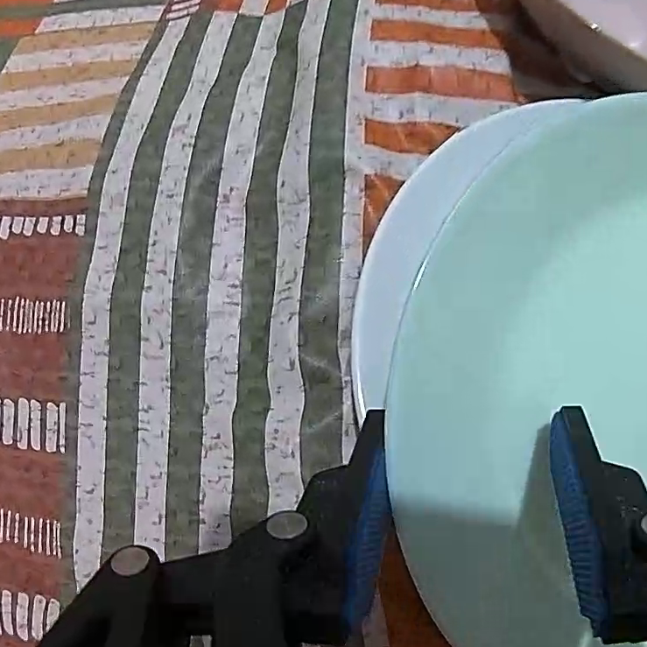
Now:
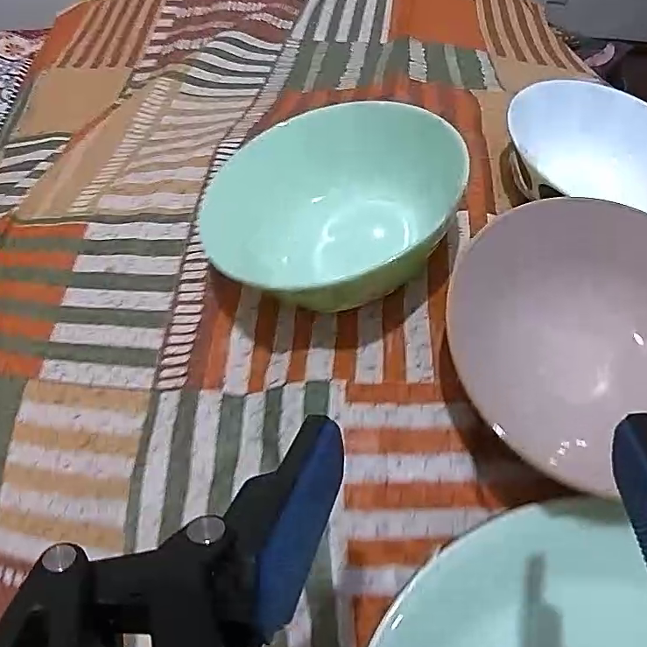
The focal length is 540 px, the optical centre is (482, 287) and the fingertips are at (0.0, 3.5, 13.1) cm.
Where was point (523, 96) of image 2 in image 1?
out of view
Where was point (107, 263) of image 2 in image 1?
out of view
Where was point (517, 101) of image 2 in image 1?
out of view
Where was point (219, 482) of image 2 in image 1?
[223, 83]
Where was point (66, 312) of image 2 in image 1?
out of view
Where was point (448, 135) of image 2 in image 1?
out of view
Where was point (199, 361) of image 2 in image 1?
out of view
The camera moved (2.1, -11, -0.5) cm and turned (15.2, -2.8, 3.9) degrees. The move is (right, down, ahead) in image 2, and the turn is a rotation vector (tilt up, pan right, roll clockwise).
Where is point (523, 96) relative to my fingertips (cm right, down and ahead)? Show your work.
Match in image 1: out of view, so can't triangulate
Estimated depth ≈ 33.9 cm
Right of the camera ≈ 2.7 cm
Down from the camera ≈ -12.5 cm
Offset = (right, down, depth) − fingertips = (2.7, -12.5, 33.9) − (0.0, 3.5, 13.1) = (2.7, -16.0, 20.8) cm
If I closed now, would that point be between the fingertips? no
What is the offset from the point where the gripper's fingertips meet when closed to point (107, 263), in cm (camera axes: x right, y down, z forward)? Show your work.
Match in image 1: out of view, so can't triangulate
Estimated depth ≈ 26.6 cm
Right of the camera ≈ -22.5 cm
Down from the camera ≈ -1.4 cm
Offset = (right, down, depth) − fingertips = (-22.5, -1.4, 26.6) − (0.0, 3.5, 13.1) = (-22.5, -4.9, 13.5) cm
If I closed now, would that point be between the fingertips? no
